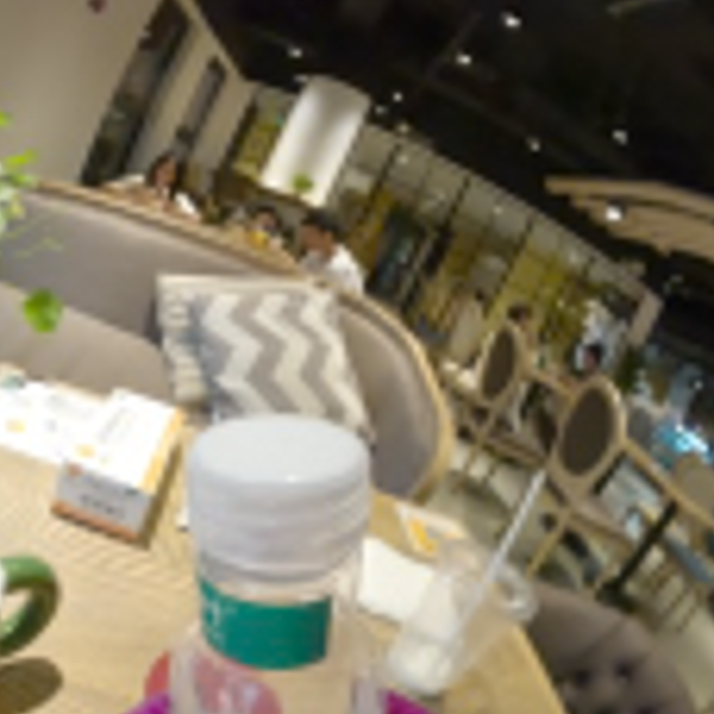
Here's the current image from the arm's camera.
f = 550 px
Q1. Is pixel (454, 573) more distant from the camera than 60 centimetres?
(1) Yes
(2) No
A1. 2

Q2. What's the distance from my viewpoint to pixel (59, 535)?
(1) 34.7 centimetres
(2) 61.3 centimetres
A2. 1

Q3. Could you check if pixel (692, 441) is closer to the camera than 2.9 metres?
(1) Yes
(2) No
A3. 2

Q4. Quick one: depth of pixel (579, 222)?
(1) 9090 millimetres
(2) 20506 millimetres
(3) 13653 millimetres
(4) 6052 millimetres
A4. 4

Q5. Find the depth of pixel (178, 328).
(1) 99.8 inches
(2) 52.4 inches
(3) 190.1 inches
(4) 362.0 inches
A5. 2

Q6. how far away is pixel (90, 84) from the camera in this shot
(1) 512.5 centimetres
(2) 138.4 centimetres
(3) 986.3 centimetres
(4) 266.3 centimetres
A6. 4

